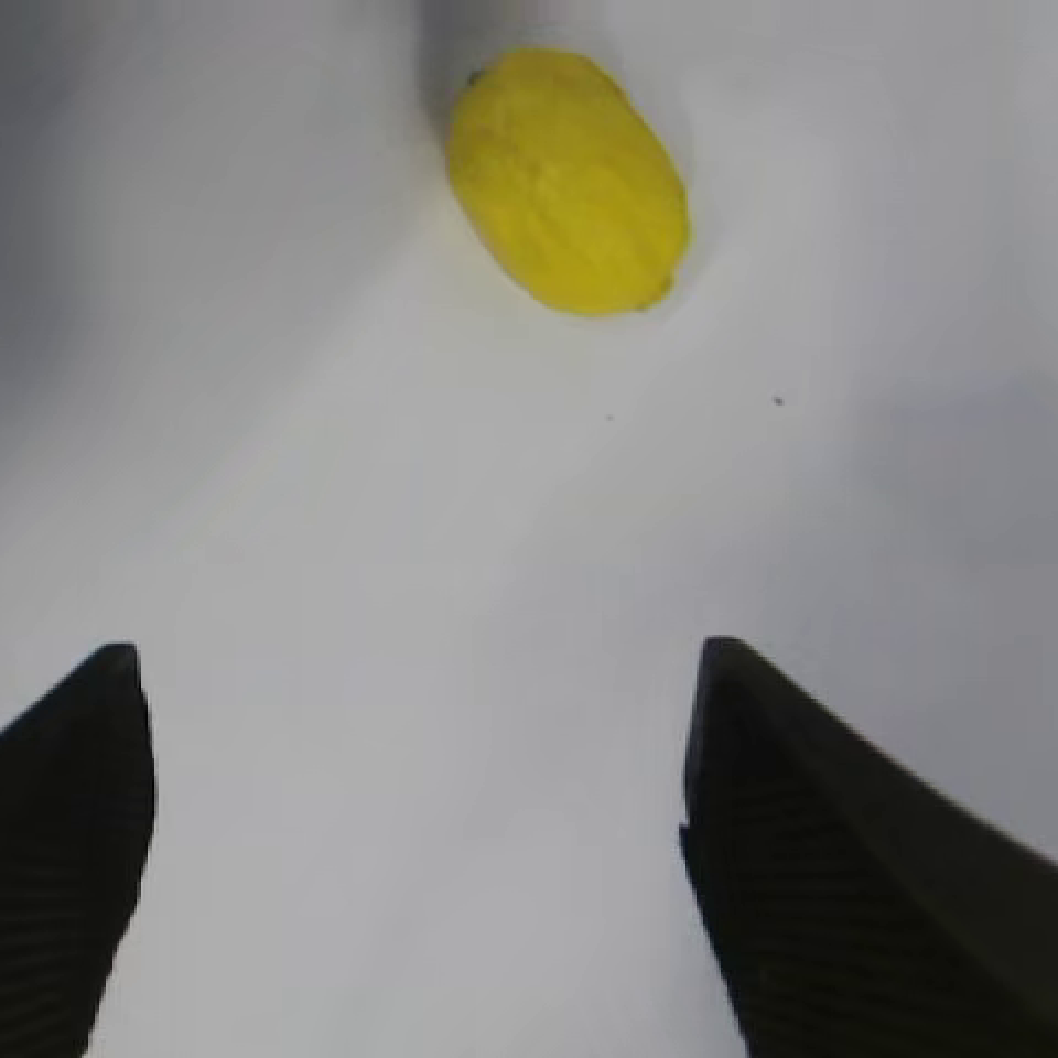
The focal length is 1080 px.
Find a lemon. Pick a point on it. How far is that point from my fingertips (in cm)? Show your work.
Where the fingertips would meet: pixel (417, 715), depth: about 12.1 cm
Lemon: pixel (569, 181), depth: about 23.8 cm
Forward = object depth - fingertip depth = 23.8 - 12.1 = 11.7 cm
Right of the fingertips: about 3.2 cm
Down from the fingertips: about -9.3 cm
Distance = sqrt(forward^2 + right^2 + down^2) = sqrt(11.7^2 + 3.2^2 + (-9.3)^2) = 15.3 cm
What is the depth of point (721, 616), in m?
0.31
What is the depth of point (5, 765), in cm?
9.0
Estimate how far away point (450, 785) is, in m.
0.30
